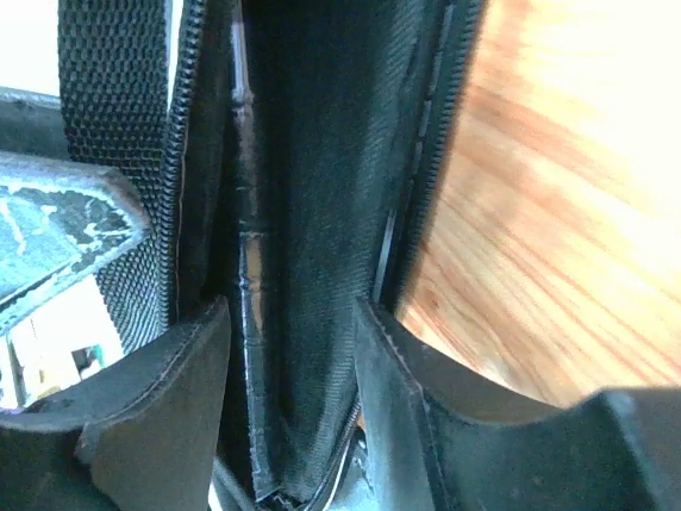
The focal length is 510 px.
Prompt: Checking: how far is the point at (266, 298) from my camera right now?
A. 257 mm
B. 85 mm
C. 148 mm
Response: C.

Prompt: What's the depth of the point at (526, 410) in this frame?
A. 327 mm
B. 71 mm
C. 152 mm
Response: B.

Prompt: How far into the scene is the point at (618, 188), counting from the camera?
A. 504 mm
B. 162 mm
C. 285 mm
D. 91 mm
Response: D.

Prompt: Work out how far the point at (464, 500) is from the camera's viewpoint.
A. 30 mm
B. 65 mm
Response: B.

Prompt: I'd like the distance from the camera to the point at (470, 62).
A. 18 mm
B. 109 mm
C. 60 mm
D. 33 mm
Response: B.

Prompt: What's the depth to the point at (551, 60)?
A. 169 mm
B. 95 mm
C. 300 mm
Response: B.

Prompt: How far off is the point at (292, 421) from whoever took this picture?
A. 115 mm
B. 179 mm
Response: B.

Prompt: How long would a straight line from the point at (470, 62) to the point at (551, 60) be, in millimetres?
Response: 18 mm.

